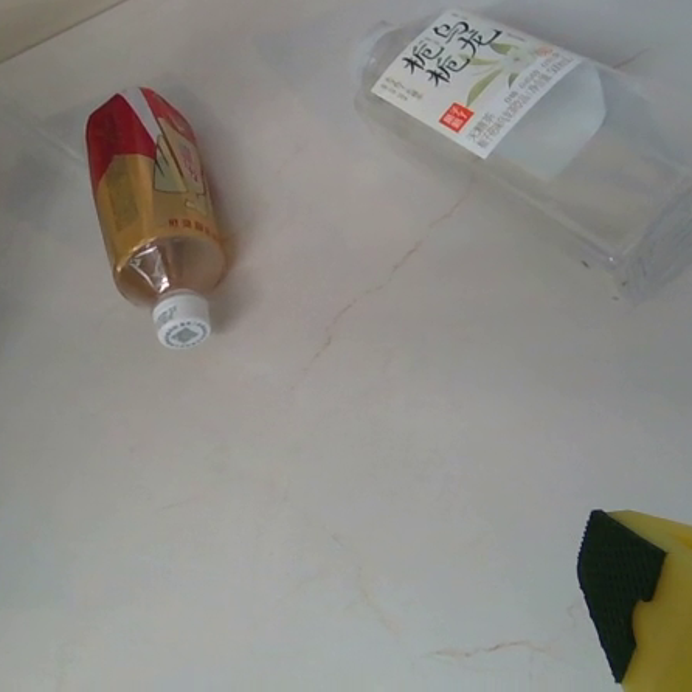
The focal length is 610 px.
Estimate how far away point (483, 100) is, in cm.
25.7
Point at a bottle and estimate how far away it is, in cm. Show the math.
Position in the image: (145, 163)
Opposite edges: (103, 231), (212, 205)
Apparent size = √((212 - 103)² + (231 - 205)²) = 112 px
Physical size ≈ 6.6 cm
Distance = focal length × physical size / apparent size = 610 × 6.6 / 112 = 35.9 cm
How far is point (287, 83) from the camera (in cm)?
41.0
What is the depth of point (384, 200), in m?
0.331
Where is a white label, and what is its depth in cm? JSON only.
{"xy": [472, 75], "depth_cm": 26.5}
